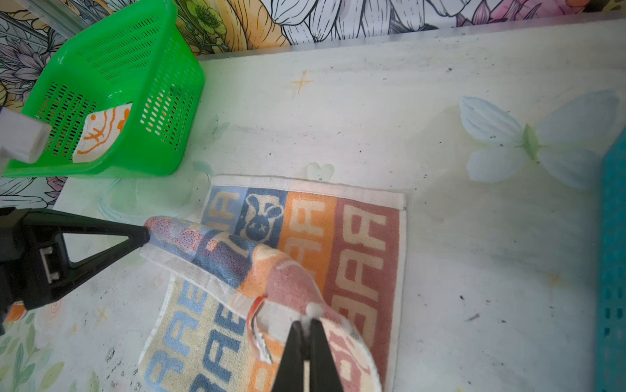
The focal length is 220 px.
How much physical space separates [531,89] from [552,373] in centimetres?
21.0

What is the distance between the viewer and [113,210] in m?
0.387

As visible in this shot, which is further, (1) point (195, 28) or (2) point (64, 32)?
(2) point (64, 32)

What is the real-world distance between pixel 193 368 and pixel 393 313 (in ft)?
0.731

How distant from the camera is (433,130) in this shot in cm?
21.7

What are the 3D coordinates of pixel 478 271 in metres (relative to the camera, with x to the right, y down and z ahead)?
(0.137, 0.047, 0.175)

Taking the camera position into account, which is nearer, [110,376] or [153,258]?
[153,258]

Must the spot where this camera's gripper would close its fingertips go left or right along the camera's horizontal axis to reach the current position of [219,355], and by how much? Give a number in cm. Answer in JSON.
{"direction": "left", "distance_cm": 9.3}

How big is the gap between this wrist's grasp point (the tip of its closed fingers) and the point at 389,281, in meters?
0.126

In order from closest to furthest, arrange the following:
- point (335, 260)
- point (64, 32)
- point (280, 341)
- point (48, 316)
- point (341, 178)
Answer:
1. point (280, 341)
2. point (335, 260)
3. point (341, 178)
4. point (48, 316)
5. point (64, 32)

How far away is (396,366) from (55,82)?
0.724 metres

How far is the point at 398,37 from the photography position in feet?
0.902

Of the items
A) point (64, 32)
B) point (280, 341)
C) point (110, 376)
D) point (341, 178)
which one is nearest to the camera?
point (280, 341)

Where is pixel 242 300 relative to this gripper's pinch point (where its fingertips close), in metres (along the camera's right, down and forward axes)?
(-0.052, 0.020, 0.085)

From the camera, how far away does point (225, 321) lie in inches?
9.61

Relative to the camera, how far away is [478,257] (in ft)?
0.580

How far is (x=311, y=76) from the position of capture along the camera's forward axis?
29.7cm

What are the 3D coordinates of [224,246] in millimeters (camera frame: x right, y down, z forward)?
(-77, 34, 206)

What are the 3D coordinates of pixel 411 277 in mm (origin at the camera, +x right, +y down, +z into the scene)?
(91, 57, 190)

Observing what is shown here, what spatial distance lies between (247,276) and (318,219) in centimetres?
9.2

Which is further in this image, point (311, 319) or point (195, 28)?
point (195, 28)

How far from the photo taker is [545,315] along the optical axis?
0.505 ft

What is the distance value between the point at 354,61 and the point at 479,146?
173 millimetres

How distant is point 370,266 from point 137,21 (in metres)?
0.489

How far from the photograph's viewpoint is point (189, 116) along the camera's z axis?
353mm

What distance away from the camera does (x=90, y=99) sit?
482 millimetres

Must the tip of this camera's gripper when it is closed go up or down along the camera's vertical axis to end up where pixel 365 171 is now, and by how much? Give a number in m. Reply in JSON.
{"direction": "up", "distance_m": 0.086}
